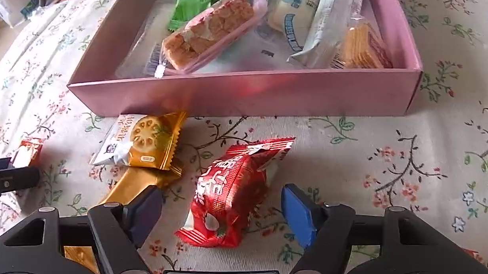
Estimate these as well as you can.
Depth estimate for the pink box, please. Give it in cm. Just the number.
17.6
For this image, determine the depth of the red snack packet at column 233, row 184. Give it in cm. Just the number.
12.5
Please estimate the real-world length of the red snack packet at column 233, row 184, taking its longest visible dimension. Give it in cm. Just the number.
5.6
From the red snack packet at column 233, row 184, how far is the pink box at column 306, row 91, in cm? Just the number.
8.2
